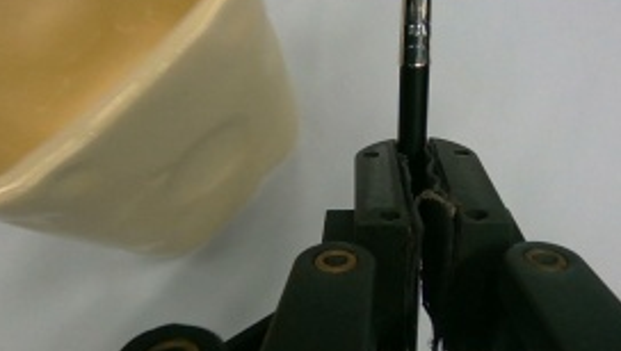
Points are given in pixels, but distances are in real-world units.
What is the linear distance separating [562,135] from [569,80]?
2.6 centimetres

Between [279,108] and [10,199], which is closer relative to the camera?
[10,199]

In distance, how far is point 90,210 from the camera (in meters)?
0.119

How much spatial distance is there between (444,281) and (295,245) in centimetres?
12.7

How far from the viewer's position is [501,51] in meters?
0.215

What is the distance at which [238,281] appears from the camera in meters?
0.202

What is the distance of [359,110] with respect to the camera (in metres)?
0.215

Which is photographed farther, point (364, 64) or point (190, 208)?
point (364, 64)

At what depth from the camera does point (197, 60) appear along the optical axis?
109 millimetres

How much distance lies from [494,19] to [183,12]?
0.135m

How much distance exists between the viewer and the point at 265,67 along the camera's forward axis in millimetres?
136

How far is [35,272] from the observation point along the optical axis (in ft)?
0.692

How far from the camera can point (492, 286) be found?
0.077 m

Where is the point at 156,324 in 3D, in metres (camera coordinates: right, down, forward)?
(-0.059, 0.058, 0.201)

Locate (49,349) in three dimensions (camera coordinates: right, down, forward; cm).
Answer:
(-10.0, 6.7, 20.3)

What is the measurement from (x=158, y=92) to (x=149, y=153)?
0.74 inches

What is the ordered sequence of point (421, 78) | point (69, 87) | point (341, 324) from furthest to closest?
point (69, 87) > point (421, 78) > point (341, 324)

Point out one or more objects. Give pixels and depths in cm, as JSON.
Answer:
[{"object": "brush", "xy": [414, 30], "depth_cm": 9.6}]
